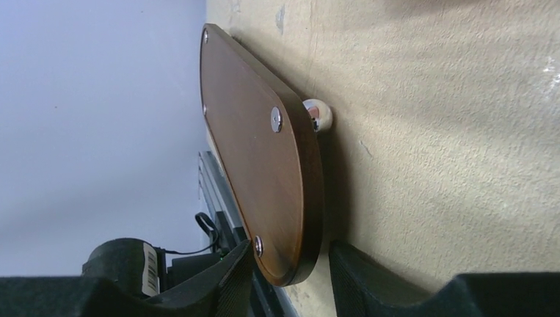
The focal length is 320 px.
distance point (437, 108) to point (544, 79) (inches)	1
distance point (271, 203) to point (534, 28) (inches)	5
distance point (169, 282) to point (137, 26) (inches)	15
point (437, 108) distance from lens (inches)	4
point (271, 203) compared to point (544, 79), nearer	point (544, 79)
